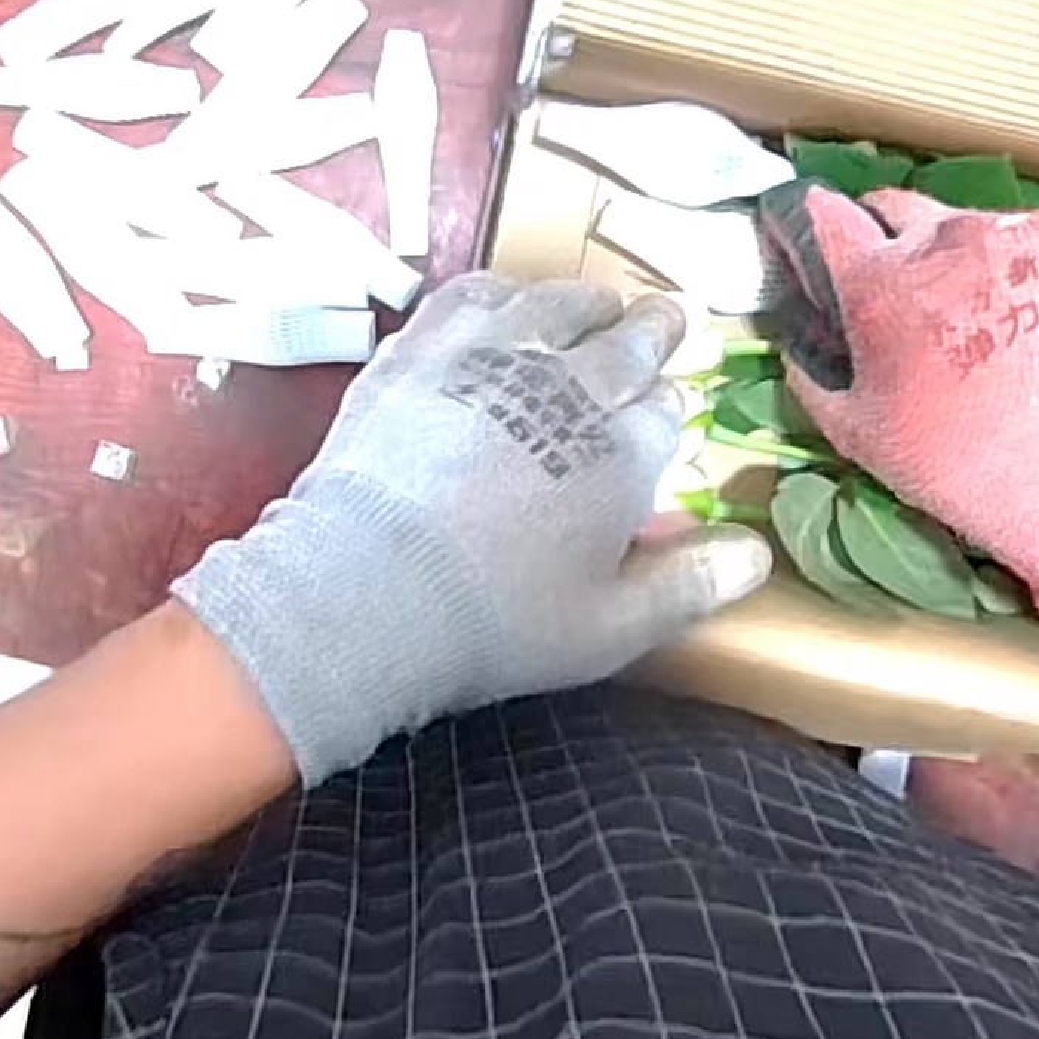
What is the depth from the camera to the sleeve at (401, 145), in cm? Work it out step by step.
Opposite edges: (397, 29), (420, 262)
True span across the line of sight ~ 9.5 cm
Span in pixels = sqrt((420 - 397)**2 + (262 - 29)**2) = 234 px
Focal length ~ 1100 px
Distance = focal length * true span / span in pixels = 1100 * 9.5 / 234 = 44.7 cm
